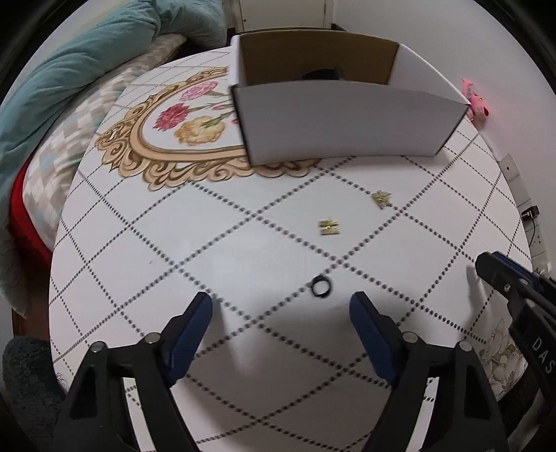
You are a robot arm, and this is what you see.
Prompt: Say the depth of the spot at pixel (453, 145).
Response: 16 cm

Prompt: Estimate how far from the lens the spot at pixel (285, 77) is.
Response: 18 cm

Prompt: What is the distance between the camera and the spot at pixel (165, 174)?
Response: 16 cm

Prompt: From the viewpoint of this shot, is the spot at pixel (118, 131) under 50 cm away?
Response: Yes

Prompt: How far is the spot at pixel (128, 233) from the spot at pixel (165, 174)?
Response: 6 cm

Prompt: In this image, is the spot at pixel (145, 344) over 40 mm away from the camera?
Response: Yes

